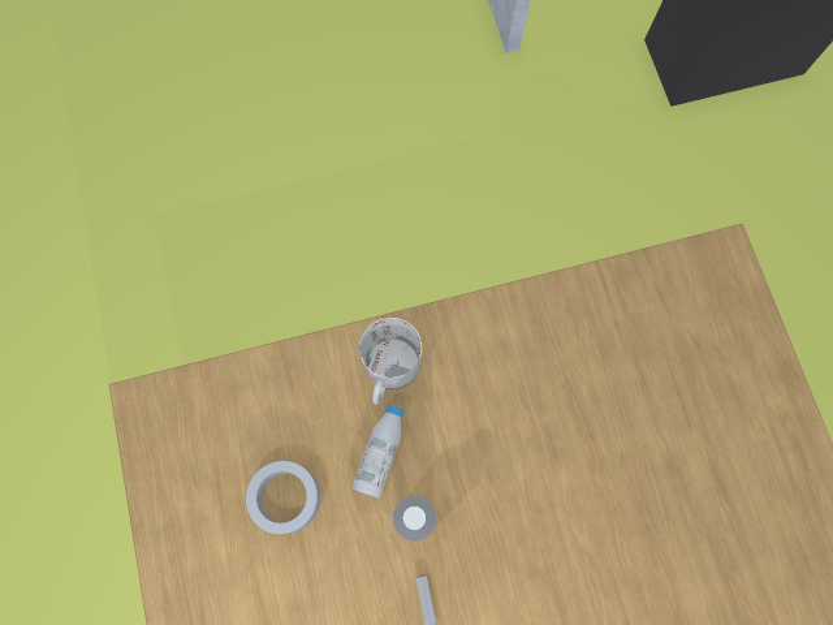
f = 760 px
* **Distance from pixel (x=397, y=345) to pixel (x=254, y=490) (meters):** 0.32 m
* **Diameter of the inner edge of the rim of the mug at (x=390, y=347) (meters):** 0.09 m
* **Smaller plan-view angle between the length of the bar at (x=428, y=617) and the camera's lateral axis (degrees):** 78 deg
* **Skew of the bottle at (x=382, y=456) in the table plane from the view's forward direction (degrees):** 19 deg
